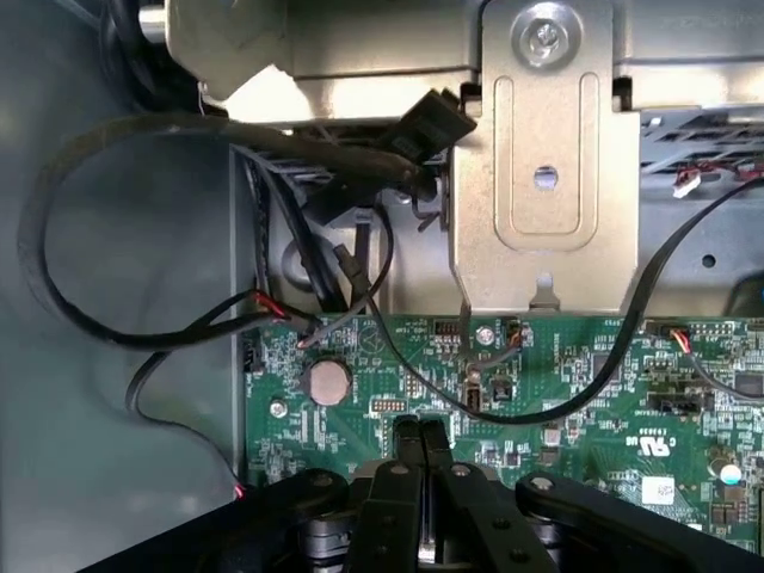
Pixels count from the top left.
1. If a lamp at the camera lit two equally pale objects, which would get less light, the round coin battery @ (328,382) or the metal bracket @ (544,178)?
the round coin battery
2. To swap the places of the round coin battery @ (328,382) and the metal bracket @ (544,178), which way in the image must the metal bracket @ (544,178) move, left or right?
left
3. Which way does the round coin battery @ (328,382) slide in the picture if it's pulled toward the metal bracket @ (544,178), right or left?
right
